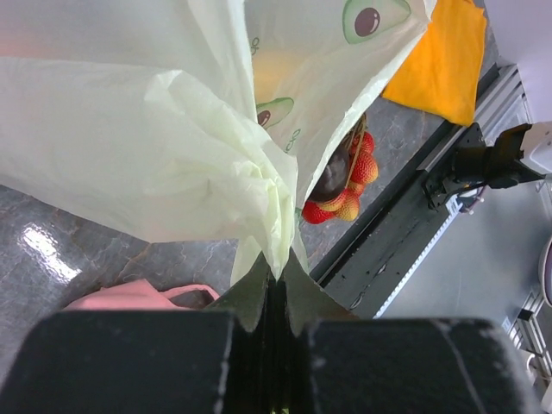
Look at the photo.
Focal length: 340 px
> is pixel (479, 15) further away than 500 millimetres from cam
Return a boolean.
True
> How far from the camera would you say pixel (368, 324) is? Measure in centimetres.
3.3 centimetres.
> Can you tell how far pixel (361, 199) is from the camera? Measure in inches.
20.4 inches.
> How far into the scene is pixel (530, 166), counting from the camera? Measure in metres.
0.494 metres.
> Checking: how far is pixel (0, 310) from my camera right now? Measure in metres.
0.300 metres.
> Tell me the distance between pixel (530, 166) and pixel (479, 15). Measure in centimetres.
32.1 centimetres.
